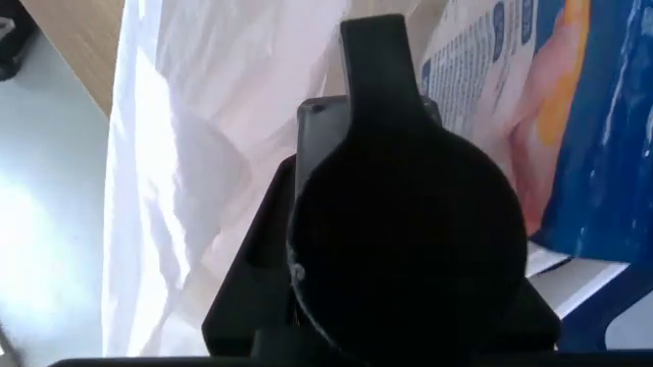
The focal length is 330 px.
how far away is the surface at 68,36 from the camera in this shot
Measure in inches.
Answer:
roughly 10.8 inches
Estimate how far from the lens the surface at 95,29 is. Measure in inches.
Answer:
roughly 10.5 inches
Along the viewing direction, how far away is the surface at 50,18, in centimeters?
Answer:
roughly 28.3 centimeters
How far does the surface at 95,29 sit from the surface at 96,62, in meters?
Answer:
roughly 0.029 meters
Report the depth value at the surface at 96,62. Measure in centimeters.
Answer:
roughly 26.3 centimeters
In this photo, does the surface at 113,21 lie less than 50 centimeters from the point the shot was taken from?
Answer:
yes
